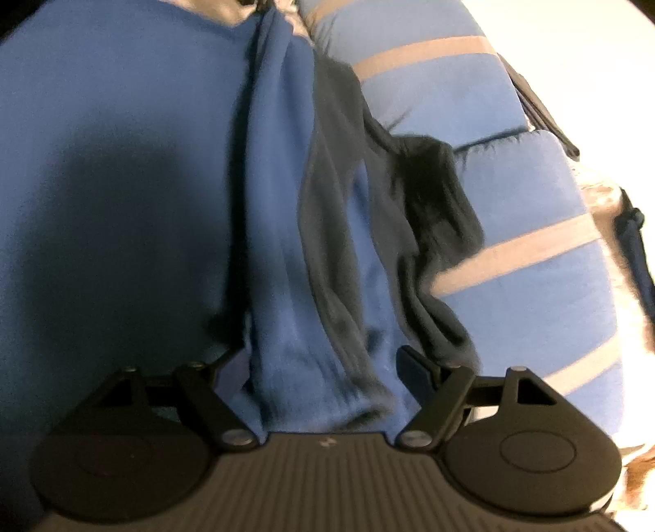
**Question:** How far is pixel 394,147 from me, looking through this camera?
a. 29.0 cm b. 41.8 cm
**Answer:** b

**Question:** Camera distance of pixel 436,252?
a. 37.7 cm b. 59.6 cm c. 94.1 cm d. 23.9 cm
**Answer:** a

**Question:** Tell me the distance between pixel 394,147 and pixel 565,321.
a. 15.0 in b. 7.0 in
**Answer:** a

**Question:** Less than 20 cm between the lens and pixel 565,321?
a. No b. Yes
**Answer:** a

